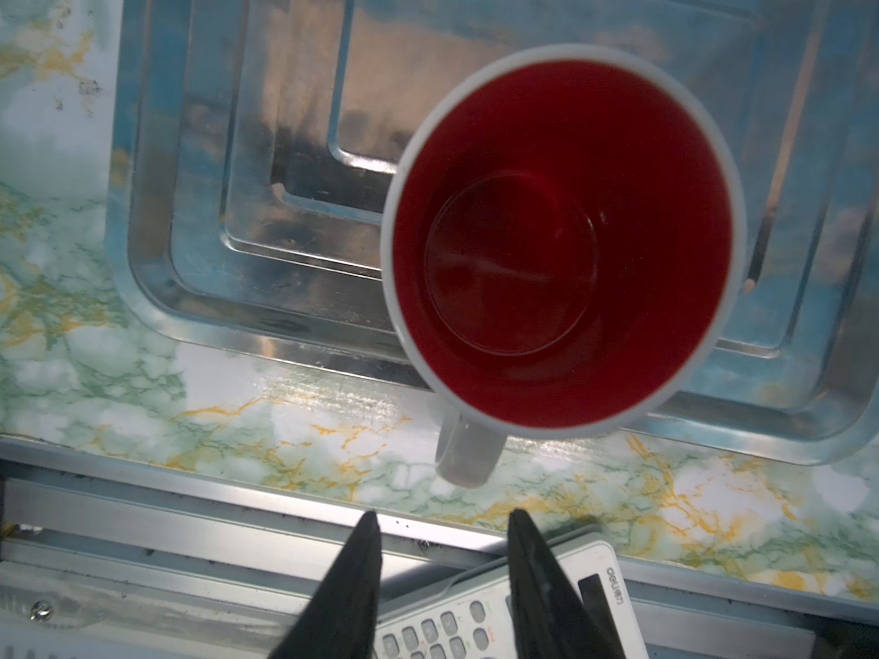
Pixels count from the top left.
The gripper, to aim squarely at the metal tray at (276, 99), must move in the image up.
Right now, the red-lined mug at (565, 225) is 4.9 inches from the gripper tips.
Only counting the approach direction, the metal tray is forward of the fingertip plane by 5.1 inches.
